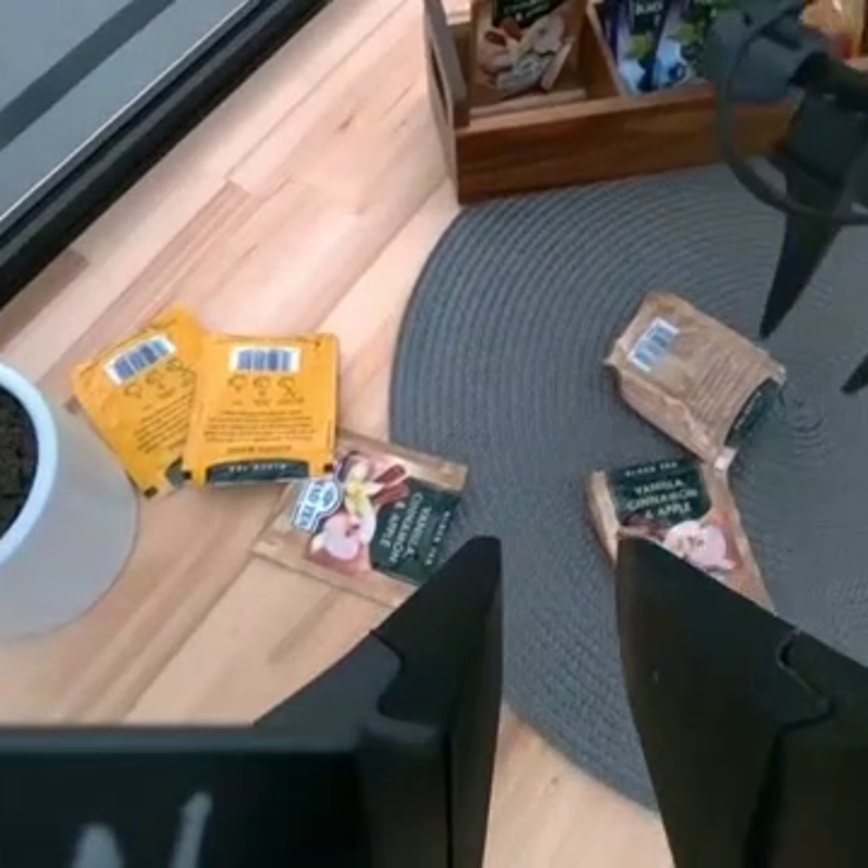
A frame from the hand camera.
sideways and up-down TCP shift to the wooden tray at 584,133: Right 33mm, then up 66mm.
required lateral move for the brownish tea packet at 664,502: Right.
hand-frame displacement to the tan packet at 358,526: Left 68mm, then down 93mm, then forward 204mm.
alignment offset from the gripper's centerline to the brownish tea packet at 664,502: Right 64mm, then down 85mm.
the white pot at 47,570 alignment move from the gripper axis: Left 171mm, then down 84mm.
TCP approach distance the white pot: 150mm.
